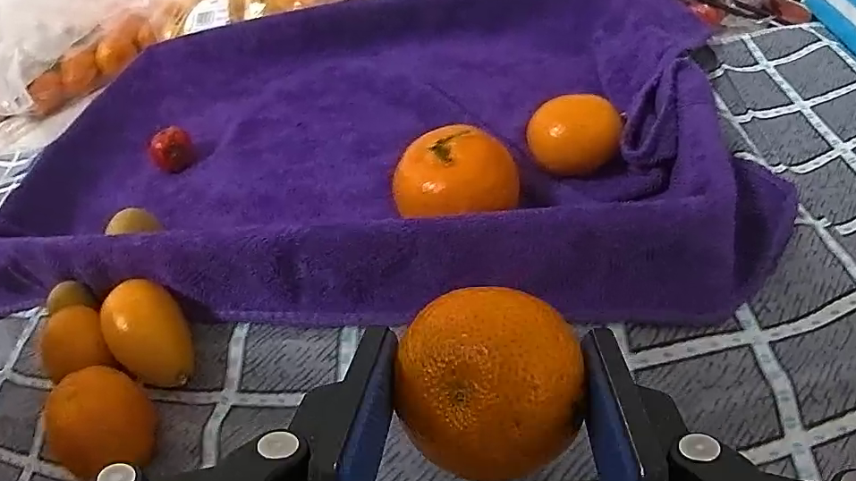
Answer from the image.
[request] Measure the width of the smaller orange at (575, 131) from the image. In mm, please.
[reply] About 36 mm.
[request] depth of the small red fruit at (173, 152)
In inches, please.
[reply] Estimated at 9.9 in.
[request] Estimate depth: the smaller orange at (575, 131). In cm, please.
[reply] It's roughly 19.9 cm from the lens.
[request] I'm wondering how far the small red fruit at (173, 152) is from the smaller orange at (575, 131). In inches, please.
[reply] 7.9 in
